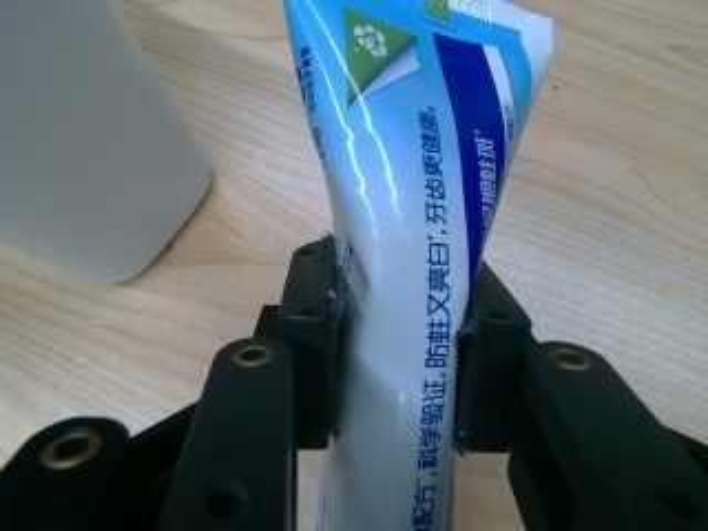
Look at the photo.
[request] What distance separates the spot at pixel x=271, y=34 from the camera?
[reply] 223mm
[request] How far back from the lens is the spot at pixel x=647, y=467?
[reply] 54mm
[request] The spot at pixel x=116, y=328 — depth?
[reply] 183mm
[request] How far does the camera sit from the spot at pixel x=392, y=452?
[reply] 84mm
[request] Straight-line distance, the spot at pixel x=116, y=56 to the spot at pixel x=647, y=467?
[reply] 142mm
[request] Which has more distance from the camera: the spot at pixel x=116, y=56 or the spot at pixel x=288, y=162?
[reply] the spot at pixel x=288, y=162
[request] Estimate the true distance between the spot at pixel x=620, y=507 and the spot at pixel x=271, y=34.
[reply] 229mm
